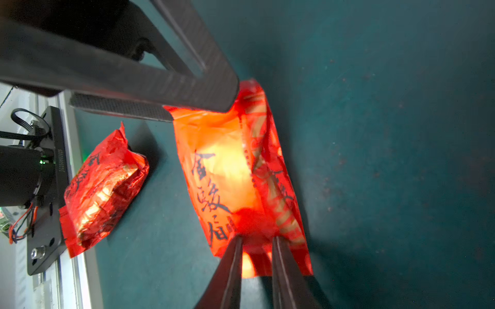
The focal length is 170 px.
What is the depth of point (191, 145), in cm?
9.4
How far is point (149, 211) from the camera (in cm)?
14.9
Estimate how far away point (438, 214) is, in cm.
7.8
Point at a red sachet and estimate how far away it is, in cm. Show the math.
Pixel: (102, 190)
Endpoints: (65, 242), (130, 150)
Size in the image = sqrt((130 - 65)**2 + (242 - 150)**2) = 113 px
Real size ~ 8.9 cm
Distance = focal length * real size / size in the image = 170 * 8.9 / 113 = 13.4 cm
